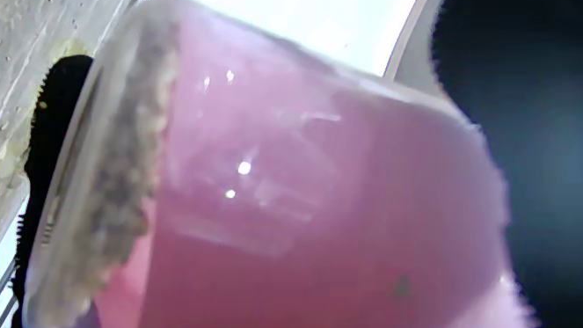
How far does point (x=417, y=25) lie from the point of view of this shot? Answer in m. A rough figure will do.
It's about 0.77 m away.
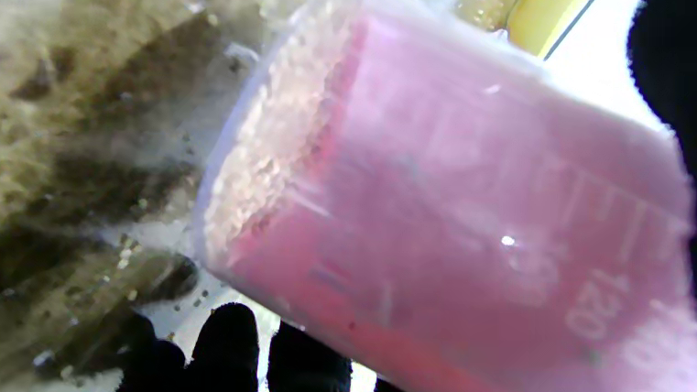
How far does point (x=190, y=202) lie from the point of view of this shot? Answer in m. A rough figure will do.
It's about 0.12 m away.
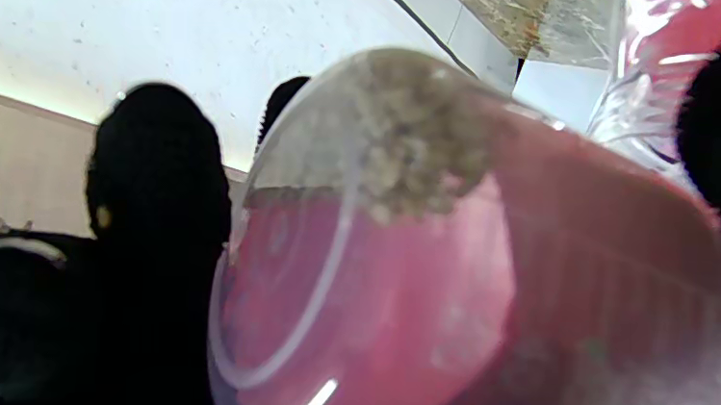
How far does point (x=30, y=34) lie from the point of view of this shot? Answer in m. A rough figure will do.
It's about 0.48 m away.
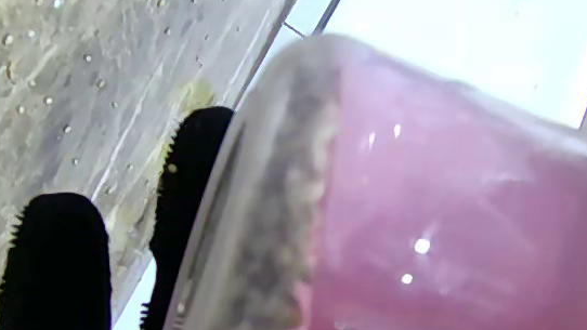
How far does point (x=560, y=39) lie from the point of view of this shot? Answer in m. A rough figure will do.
It's about 0.70 m away.
